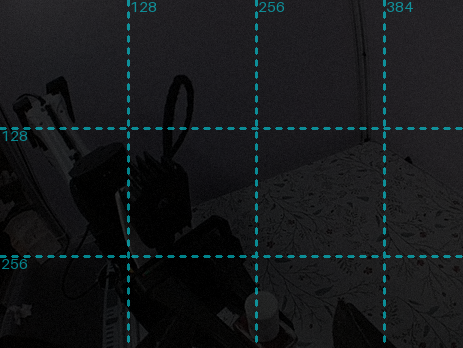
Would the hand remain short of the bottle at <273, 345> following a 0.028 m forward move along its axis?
no

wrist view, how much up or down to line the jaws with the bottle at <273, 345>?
0.045 m down in the tool frame.

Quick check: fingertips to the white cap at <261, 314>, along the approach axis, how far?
Roughly 0.012 m ahead of the tips.

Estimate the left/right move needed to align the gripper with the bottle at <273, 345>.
Approximately 0.007 m right.

